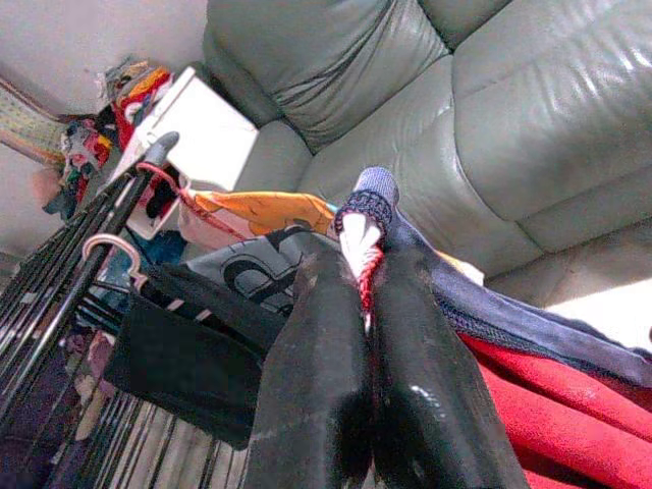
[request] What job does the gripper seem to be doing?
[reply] Handling clothes on a rack
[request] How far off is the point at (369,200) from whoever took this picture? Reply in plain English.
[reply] The point at (369,200) sits about 92 mm away.
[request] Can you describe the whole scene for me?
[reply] A black gripper reaches in among clothes hanging on a dark rack, including dark, orange and red fabric. Behind them is a shiny grey-green couch, with a white box-like object and a pile of colorful fabric off to the left. Bright light falls on the floor at the right.
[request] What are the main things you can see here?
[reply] Couch, clothes, hangers, rack, white box-like object, black gripper
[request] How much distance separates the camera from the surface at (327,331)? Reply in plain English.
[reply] It's about 63 mm away.
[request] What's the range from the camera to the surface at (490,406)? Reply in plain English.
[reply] About 61 mm from the camera.
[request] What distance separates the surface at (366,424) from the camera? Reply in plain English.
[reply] Somewhere near 59 mm.
